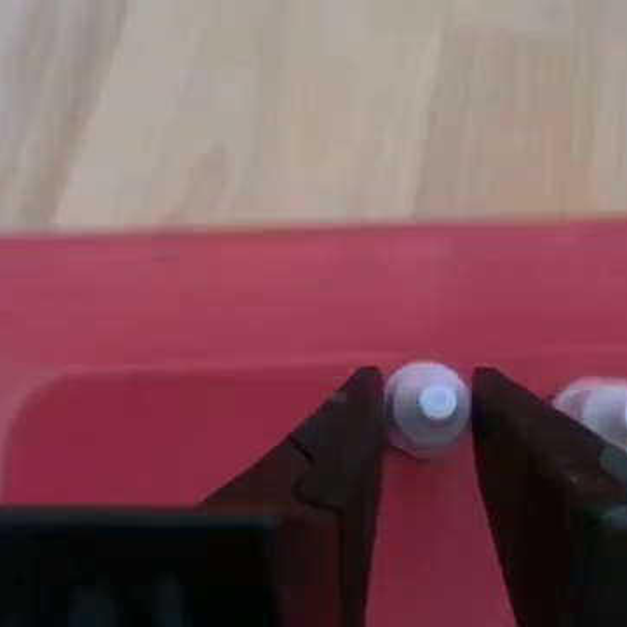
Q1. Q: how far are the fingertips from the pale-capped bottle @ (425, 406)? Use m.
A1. 0.010 m

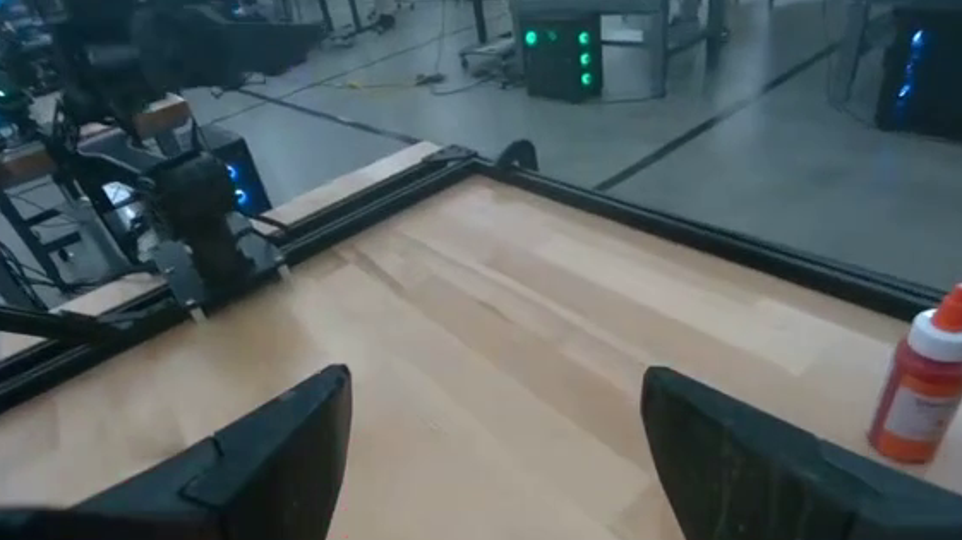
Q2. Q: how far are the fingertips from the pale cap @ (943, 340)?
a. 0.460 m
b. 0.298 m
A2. b. 0.298 m

